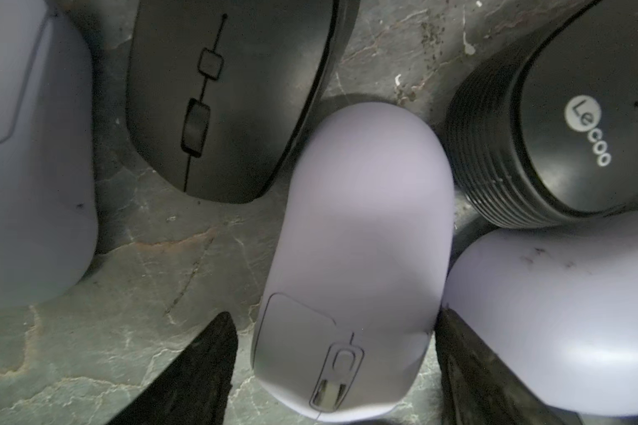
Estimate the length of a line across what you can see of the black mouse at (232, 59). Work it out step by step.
Actual size ~ 5.7 cm
Endpoints: (132, 43), (329, 76)
Size in the image = sqrt((329 - 132)**2 + (76 - 43)**2) = 200 px
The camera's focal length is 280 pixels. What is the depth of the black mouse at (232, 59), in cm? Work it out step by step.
Distance = focal length * actual size / size in the image = 280 * 5.7 / 200 = 8.0 cm
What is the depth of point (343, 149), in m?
0.087
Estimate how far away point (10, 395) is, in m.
0.121
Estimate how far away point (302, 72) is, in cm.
8.2
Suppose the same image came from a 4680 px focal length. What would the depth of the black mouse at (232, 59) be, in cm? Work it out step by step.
Distance = focal length * actual size / size in the image = 4680 * 5.7 / 200 = 133.4 cm
